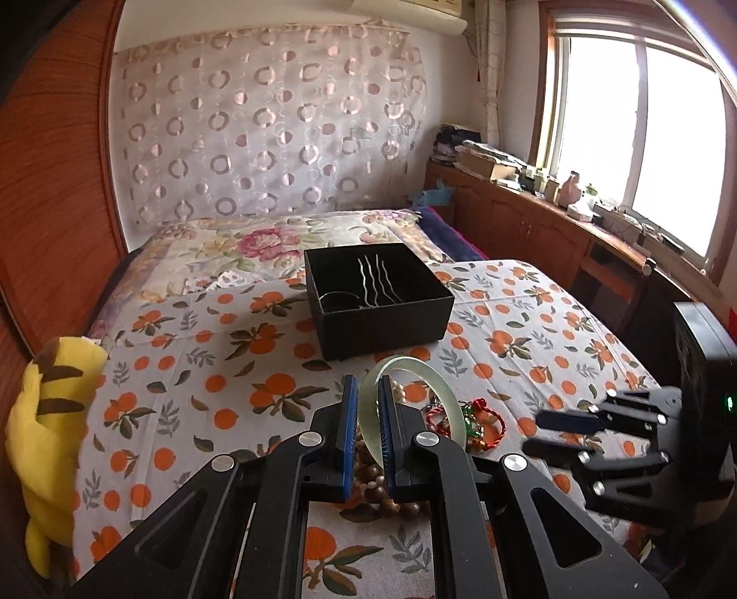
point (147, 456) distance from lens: 15.5 centimeters
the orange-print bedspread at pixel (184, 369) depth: 23.4 centimeters
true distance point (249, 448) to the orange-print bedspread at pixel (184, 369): 11.4 centimeters
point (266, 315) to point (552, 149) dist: 219.6 centimeters
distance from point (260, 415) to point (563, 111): 232.9 centimeters
